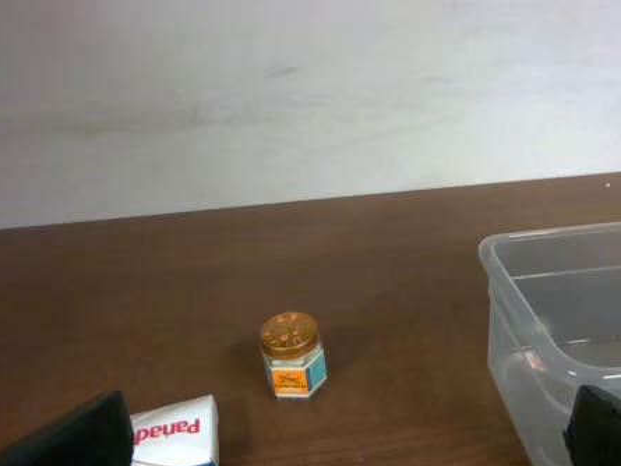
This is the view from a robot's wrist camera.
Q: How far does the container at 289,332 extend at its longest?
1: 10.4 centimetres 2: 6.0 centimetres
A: 2
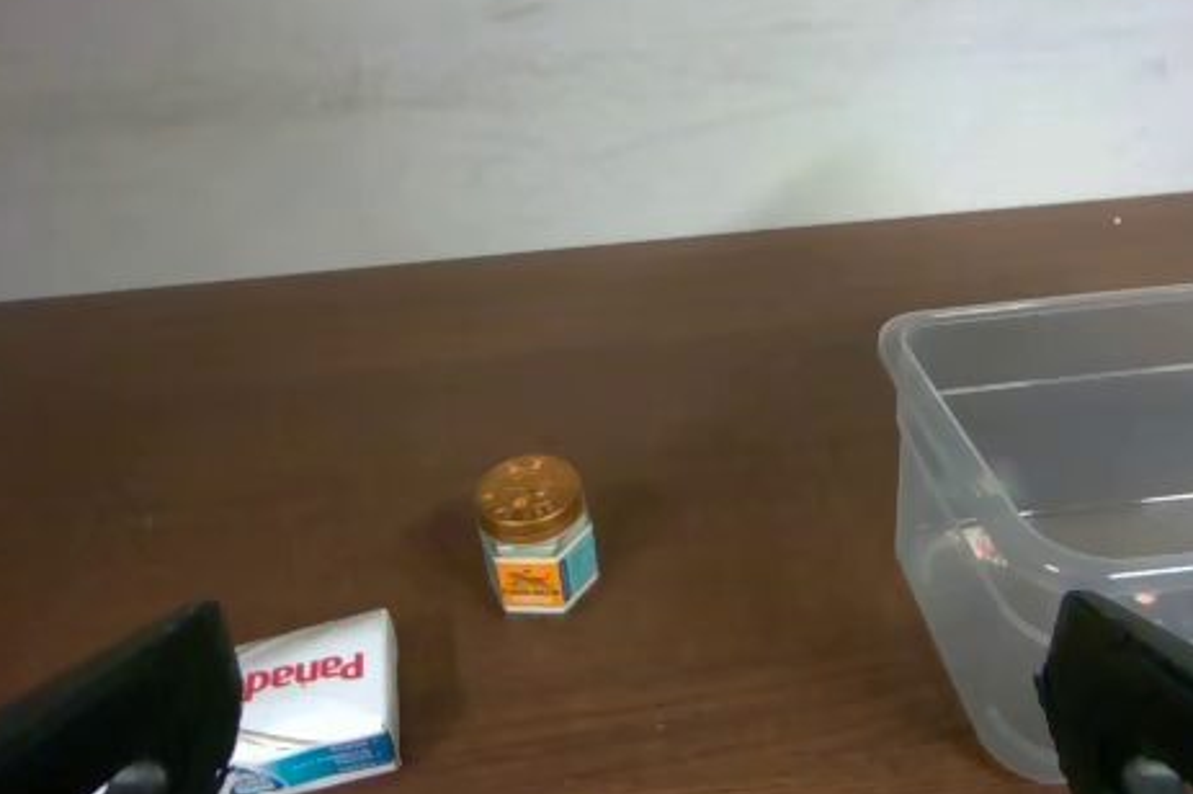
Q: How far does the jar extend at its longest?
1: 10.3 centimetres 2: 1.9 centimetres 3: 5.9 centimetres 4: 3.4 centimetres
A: 3
